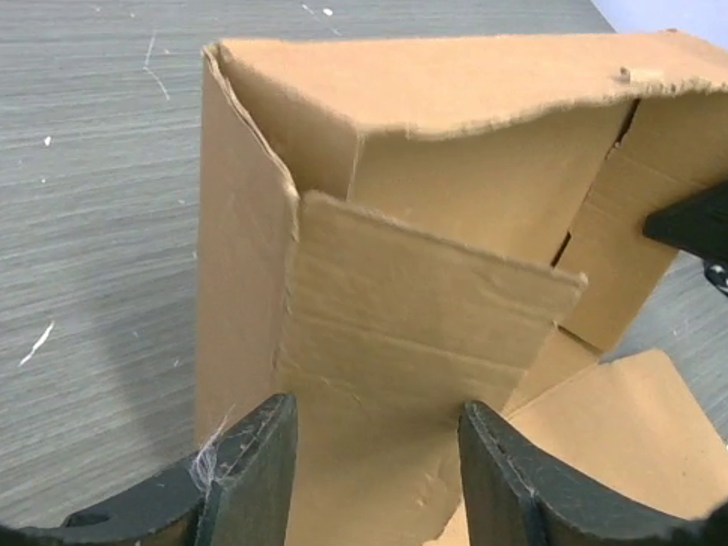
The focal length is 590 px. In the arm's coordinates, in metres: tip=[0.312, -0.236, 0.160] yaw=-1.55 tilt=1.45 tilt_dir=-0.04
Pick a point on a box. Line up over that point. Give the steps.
Box: pixel (429, 269)
Spot straight below the gripper: (371, 404)
Offset right in the picture ≈ -0.005 m (measured parallel to the ground, though from here the point appears right of the landing spot)
Offset up in the picture ≈ 0.013 m
Picture right, in the arm's axes = (cos(yaw), sin(yaw)) = (cos(-1.55), sin(-1.55)) = (0.021, -1.000)
Picture up, in the arm's axes = (-sin(yaw), cos(yaw)) = (1.000, 0.021)
Move = offset right * picture right + offset up * picture up = -0.005 * (0.021, -1.000) + 0.013 * (1.000, 0.021) = (0.013, 0.005) m
Goal = tip + move = (0.312, -0.236) + (0.013, 0.005) = (0.325, -0.231) m
Length of the move = sqrt(0.013^2 + 0.005^2) = 0.014 m
Lined up already (within 0.02 m)? 0.014 < 0.02, so yes
